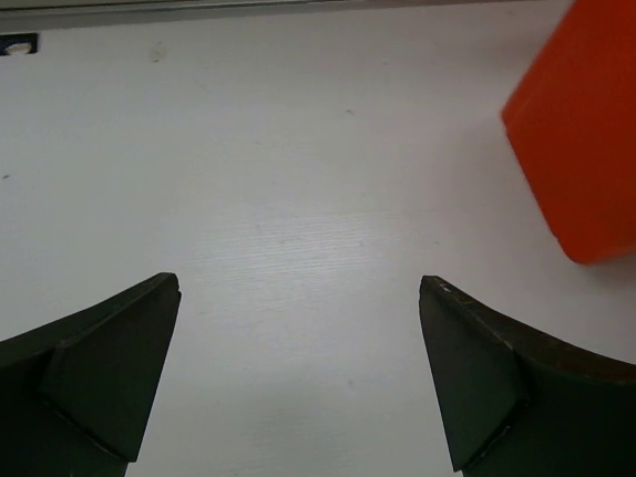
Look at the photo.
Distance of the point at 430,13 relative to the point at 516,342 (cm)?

64.5 centimetres

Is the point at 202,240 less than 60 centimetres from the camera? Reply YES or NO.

YES

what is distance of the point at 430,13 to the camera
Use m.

0.619 metres

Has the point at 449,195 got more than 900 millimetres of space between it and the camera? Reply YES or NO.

NO

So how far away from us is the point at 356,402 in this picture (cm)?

44.9 centimetres

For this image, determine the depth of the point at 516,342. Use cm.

8.7 centimetres

